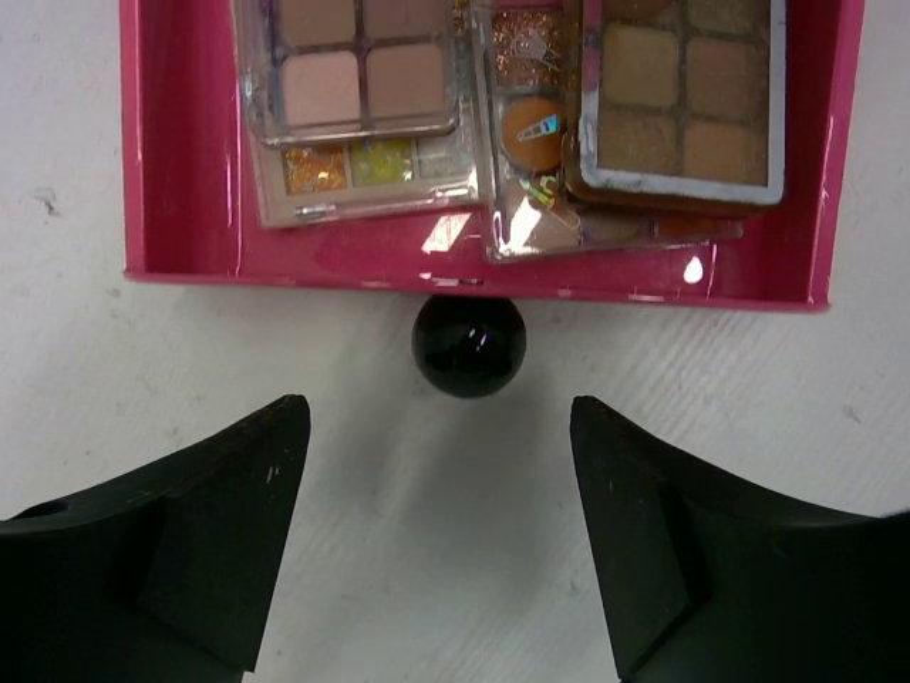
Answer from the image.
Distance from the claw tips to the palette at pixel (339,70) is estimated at 8.9 centimetres.
